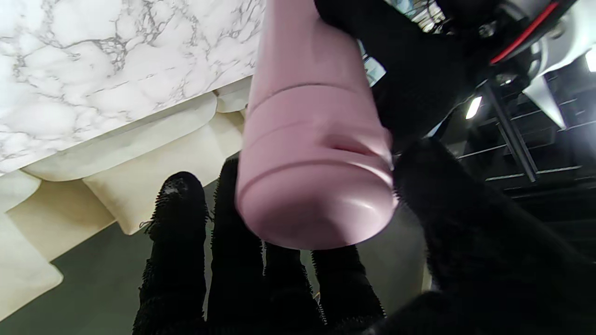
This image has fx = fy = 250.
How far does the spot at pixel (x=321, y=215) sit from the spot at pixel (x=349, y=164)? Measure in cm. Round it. 2 centimetres
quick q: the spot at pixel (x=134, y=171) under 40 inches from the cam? yes
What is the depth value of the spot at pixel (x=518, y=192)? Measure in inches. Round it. 106 inches
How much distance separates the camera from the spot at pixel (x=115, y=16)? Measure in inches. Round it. 9 inches
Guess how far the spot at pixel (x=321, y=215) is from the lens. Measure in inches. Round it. 3 inches
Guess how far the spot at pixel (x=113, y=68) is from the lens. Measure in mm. 283 millimetres
